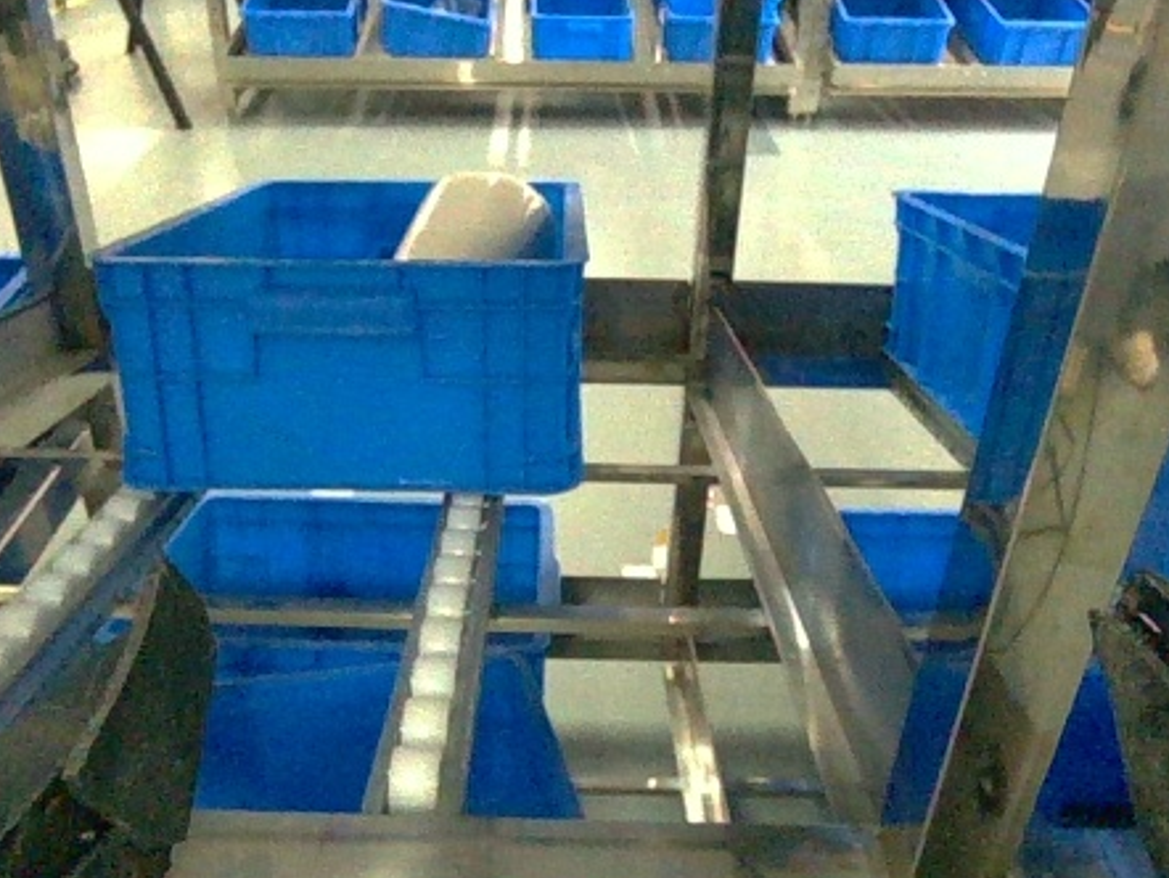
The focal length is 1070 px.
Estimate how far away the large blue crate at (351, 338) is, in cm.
70.4
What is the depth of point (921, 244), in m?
1.013
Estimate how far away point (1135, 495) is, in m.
0.314
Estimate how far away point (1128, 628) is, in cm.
9.5
